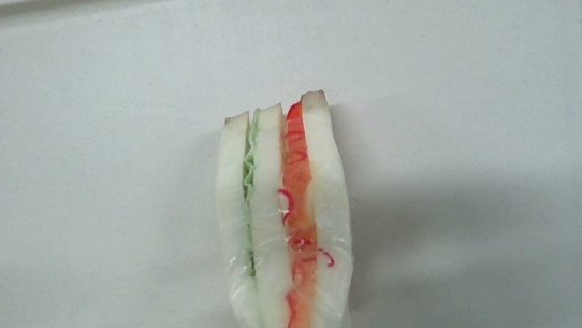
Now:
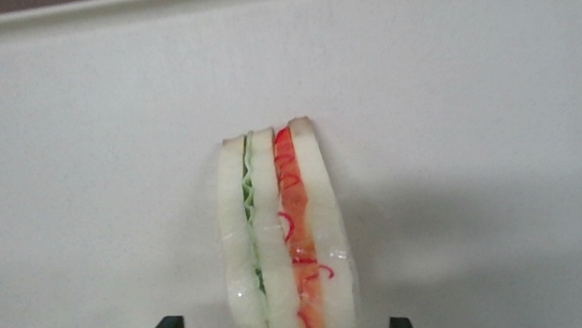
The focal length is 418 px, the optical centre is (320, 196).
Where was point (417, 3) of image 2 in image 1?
out of view
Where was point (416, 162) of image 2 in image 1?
[410, 144]
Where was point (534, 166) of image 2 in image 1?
[527, 146]
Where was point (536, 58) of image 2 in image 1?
[528, 39]
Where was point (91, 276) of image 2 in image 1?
[90, 260]
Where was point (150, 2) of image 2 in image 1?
out of view
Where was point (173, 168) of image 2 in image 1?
[170, 151]
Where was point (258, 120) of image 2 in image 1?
[253, 103]
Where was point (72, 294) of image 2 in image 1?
[71, 277]
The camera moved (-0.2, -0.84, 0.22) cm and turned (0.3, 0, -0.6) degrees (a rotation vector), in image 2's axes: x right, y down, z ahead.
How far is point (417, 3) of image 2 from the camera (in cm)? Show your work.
Match in image 1: out of view, so can't triangulate
Depth by eye ≈ 20.9 cm
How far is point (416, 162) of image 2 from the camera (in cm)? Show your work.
Match in image 1: (410, 144)
Lens distortion: small
With the camera's turn undone = (410, 144) rotated by (-0.3, 0, 0.6) degrees = (410, 147)
Disparity in y = 147 - 162 = -15 px
Pixels from centre = 147 - 196 = -49 px
Depth = (focal length × move down - pixels from centre × move ahead) / disparity = (418 × (-0.84) - (-49) × 0.22) / (-15) = (-351.12 - (-10.78)) / (-15) = -340.34 / (-15) = 22.7 cm
